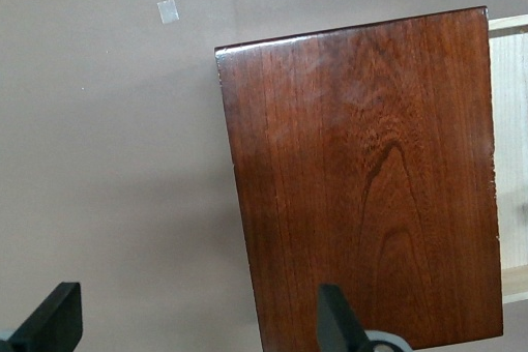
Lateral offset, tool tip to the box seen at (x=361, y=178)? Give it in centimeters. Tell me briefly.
14.2 cm right, approximately.

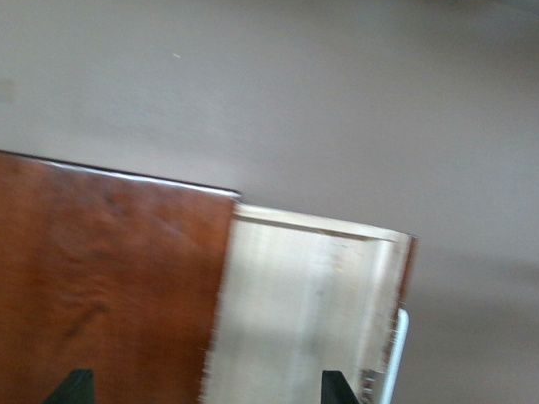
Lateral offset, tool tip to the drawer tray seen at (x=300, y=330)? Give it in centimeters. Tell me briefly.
8.7 cm right, approximately.

